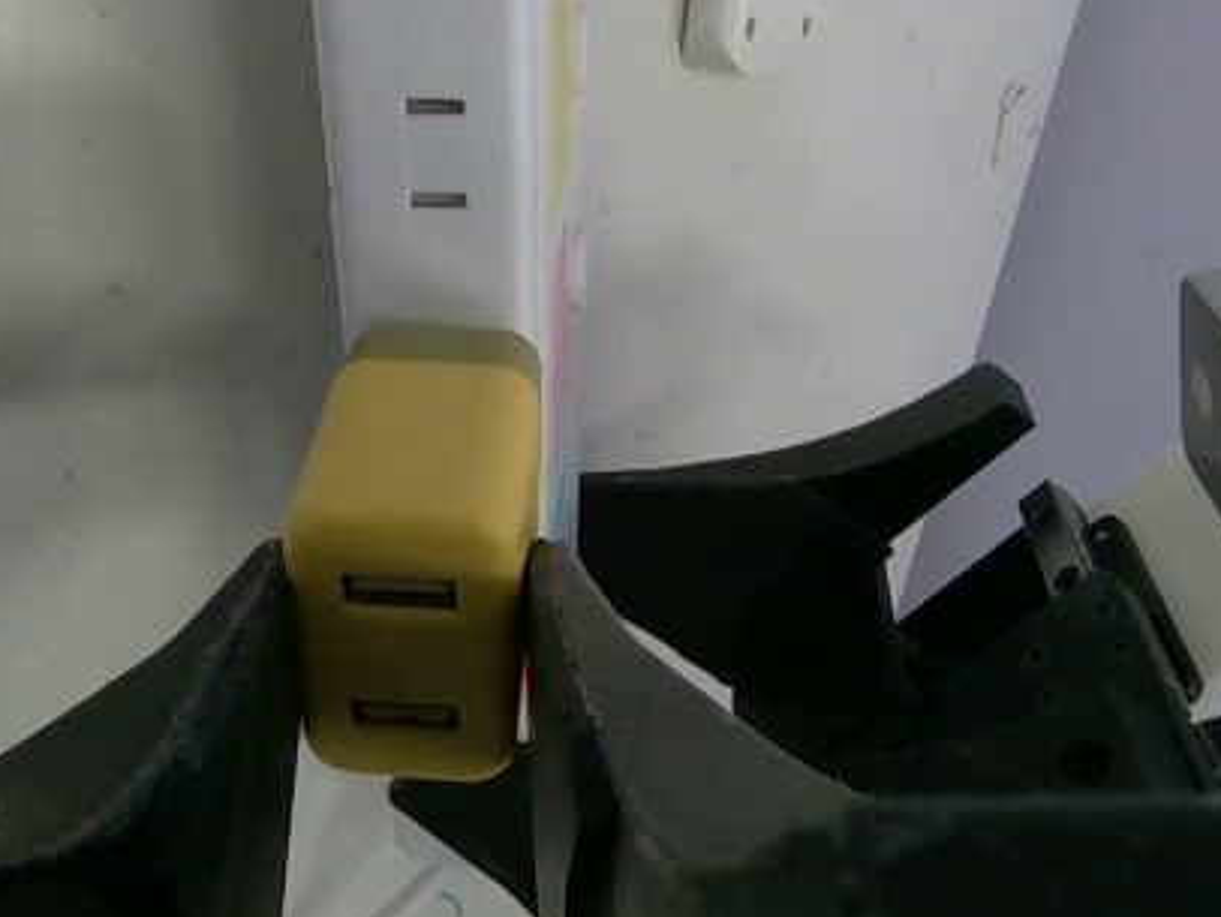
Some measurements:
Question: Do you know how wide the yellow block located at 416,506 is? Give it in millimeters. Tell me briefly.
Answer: 26 millimeters or so.

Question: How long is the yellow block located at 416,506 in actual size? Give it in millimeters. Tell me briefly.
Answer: About 57 millimeters, I think.

